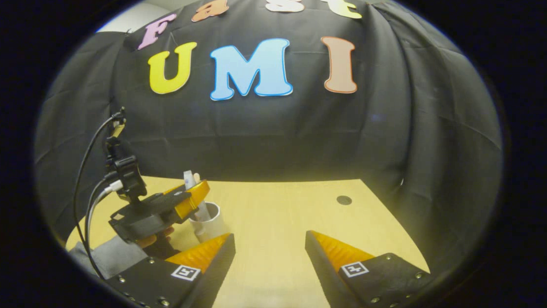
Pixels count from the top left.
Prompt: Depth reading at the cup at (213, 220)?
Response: about 28.3 centimeters

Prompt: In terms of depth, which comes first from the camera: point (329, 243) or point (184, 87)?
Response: point (329, 243)

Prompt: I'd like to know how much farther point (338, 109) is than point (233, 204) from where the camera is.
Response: about 9.7 centimeters

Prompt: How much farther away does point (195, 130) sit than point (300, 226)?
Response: about 28.8 centimeters

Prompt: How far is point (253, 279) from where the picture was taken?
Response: about 21.6 centimeters

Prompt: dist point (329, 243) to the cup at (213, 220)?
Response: about 25.4 centimeters

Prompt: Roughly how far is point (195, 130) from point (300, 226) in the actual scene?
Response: about 63.0 centimeters

